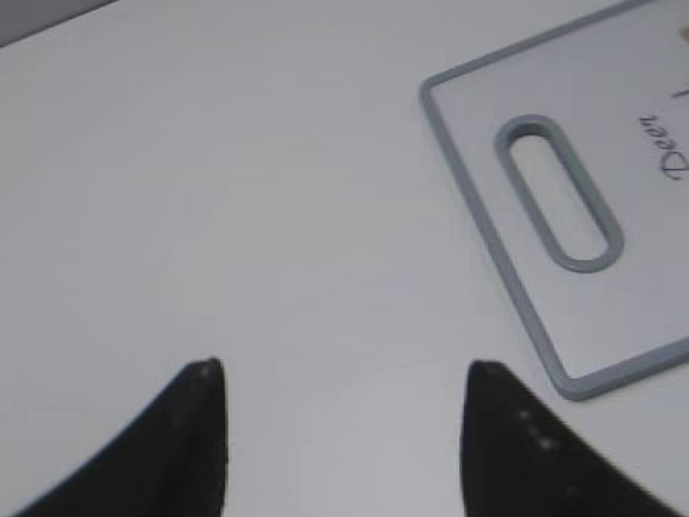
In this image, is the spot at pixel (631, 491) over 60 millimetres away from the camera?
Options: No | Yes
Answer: Yes
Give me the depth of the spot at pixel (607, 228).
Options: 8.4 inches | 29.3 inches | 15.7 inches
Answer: 15.7 inches
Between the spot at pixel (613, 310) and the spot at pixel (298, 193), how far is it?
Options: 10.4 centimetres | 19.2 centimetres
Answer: 19.2 centimetres
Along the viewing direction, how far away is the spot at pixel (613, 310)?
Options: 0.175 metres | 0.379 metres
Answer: 0.379 metres
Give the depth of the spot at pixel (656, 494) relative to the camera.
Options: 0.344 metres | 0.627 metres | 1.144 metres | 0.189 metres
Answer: 0.344 metres
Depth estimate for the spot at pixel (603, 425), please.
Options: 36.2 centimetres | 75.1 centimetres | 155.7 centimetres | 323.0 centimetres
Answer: 36.2 centimetres
